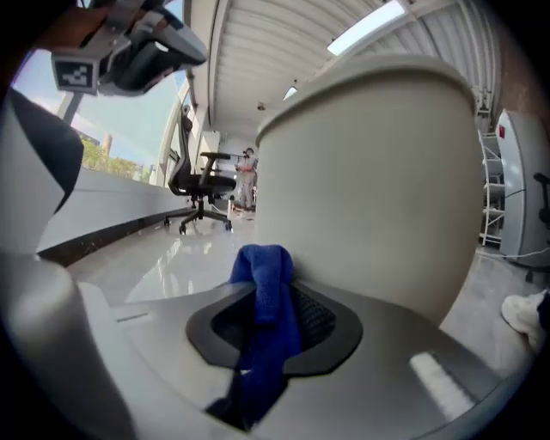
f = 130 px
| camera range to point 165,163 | 59 in |
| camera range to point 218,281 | 15 in |
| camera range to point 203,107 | 88 in |
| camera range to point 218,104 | 100 in |
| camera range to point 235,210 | 139 in |
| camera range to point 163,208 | 45 in |
